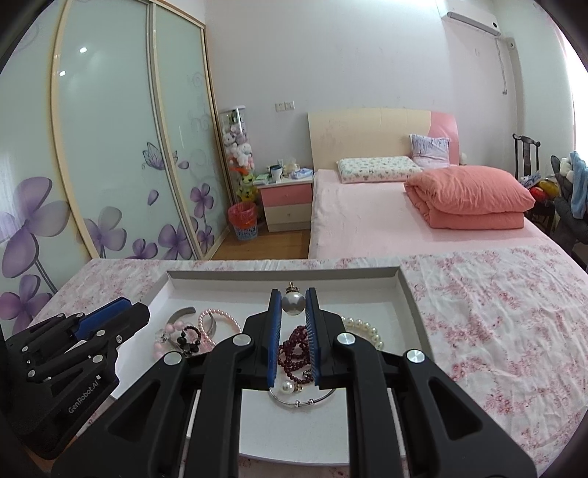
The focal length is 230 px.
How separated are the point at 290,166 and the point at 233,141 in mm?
565

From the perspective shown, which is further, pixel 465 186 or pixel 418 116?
pixel 418 116

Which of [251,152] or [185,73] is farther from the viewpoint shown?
[251,152]

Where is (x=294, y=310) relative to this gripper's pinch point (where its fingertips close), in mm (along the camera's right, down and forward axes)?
(-1, 4, -6)

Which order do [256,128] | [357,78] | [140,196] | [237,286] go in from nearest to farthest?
1. [237,286]
2. [140,196]
3. [357,78]
4. [256,128]

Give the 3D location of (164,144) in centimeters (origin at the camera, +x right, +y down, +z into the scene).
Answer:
(-85.9, -62.9, 123.8)

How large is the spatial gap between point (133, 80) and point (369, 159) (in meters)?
1.899

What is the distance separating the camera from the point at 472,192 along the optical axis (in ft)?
2.619

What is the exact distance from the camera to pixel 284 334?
0.227m

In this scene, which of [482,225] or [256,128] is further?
[256,128]

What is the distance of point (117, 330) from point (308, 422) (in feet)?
0.516

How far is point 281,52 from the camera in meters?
1.569

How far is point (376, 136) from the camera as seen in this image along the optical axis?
5.896 ft

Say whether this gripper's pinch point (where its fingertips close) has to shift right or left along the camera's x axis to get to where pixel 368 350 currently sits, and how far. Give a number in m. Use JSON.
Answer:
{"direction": "right", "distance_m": 0.024}

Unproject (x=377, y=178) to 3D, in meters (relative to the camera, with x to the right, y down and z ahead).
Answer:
(0.623, -0.449, 1.555)

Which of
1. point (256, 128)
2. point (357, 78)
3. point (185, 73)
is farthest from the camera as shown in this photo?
point (256, 128)

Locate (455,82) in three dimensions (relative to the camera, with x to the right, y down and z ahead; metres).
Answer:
(1.629, -1.577, 1.414)

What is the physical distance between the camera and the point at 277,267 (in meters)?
0.340

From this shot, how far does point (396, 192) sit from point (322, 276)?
4.397 ft

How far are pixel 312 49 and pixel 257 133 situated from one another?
99.6 cm

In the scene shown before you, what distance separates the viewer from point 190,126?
1531 mm

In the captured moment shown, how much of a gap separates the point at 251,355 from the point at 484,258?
383mm

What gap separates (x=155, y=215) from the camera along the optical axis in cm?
122.0

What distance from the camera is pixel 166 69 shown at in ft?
3.622

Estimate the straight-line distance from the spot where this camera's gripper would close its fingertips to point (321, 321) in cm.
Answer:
4.2

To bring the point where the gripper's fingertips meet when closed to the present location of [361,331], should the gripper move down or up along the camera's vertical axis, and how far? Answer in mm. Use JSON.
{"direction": "down", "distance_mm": 58}

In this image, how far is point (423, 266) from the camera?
289 mm
